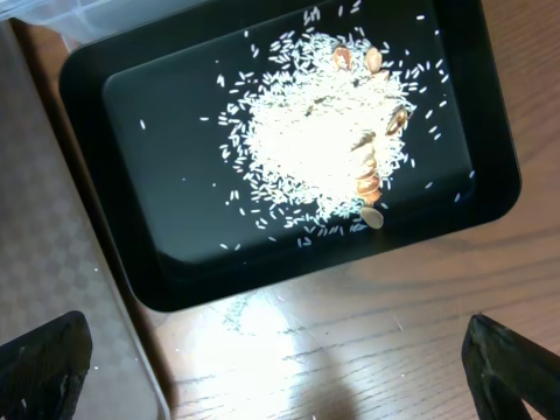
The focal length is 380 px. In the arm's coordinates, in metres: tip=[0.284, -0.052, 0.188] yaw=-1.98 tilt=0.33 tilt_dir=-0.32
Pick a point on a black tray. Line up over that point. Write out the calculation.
Black tray: at (139, 76)
Where the gripper would land: (280, 227)
Offset right in the image ~ -0.106 m
Offset up in the image ~ 0.112 m
Image right, in the arm's axes = (cos(yaw), sin(yaw)) = (cos(-1.98), sin(-1.98)) = (-0.398, -0.917)
Image up, in the arm's axes = (-sin(yaw), cos(yaw)) = (0.917, -0.398)
Move = offset right * image right + offset up * image up = -0.106 * (-0.398, -0.917) + 0.112 * (0.917, -0.398) = (0.145, 0.053) m
Goal = tip + move = (0.284, -0.052) + (0.145, 0.053) = (0.429, 0.001) m
Length of the move = sqrt(0.145**2 + 0.053**2) = 0.154 m
Already lined up (within 0.02 m)? 0.154 >= 0.02, so no
